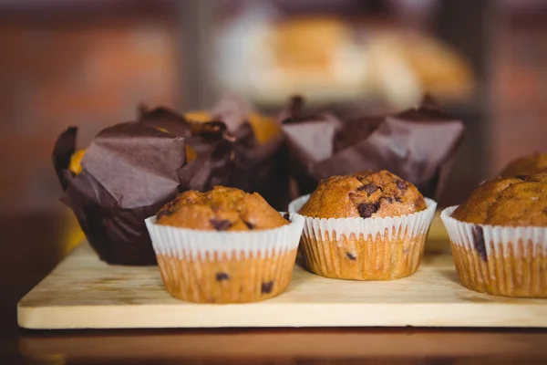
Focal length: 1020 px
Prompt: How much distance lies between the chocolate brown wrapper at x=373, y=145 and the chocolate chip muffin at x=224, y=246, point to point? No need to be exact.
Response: Somewhere around 13 cm.

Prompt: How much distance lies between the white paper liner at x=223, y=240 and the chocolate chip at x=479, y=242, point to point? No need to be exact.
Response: Somewhere around 12 cm.

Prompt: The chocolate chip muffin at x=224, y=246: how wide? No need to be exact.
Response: My estimate is 6 cm.

